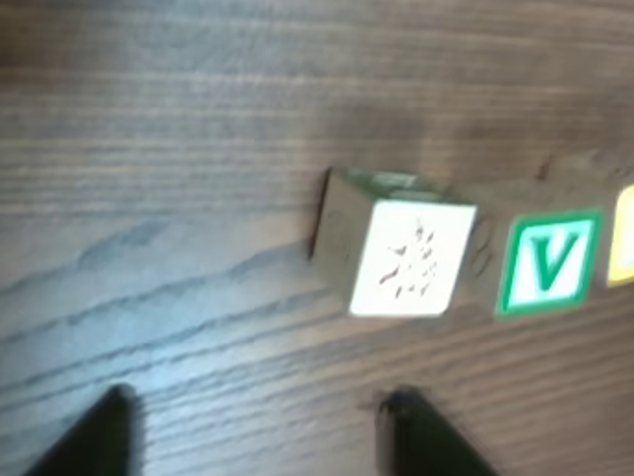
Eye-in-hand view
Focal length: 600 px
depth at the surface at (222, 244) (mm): 168
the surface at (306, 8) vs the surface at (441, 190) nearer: surface at (306, 8)
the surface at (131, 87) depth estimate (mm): 142
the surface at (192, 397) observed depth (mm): 184
